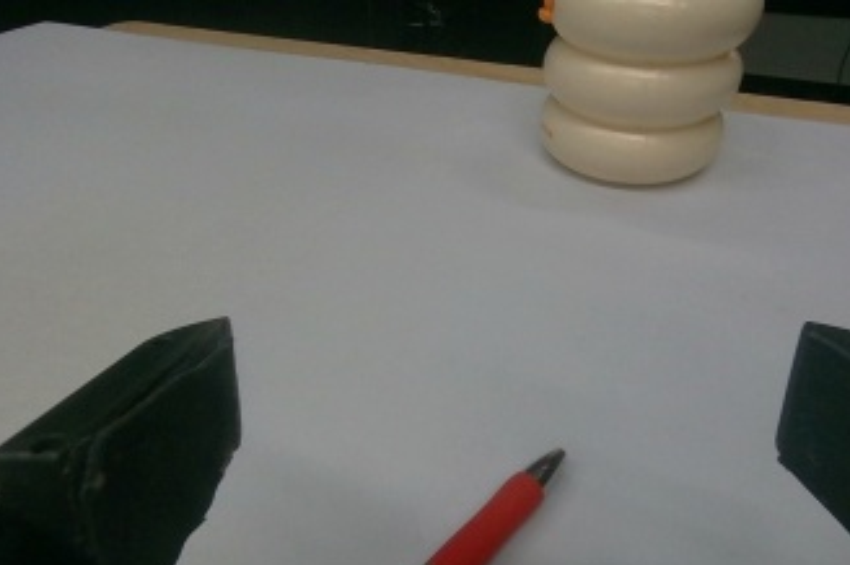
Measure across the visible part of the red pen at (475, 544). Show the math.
Actual size ≈ 1.1 cm
Opposite edges: (460, 529), (489, 558)
Apparent size = √((489 - 460)² + (558 - 529)²) = 41 px
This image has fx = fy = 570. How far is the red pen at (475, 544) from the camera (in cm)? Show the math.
Depth = focal length × actual size / apparent size = 570 × 1.1 / 41 = 15.3 cm
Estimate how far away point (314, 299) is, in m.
0.244
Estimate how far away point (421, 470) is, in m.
0.180
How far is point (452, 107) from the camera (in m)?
0.401
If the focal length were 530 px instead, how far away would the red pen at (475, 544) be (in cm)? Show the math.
Depth = focal length × actual size / apparent size = 530 × 1.1 / 41 = 14.2 cm
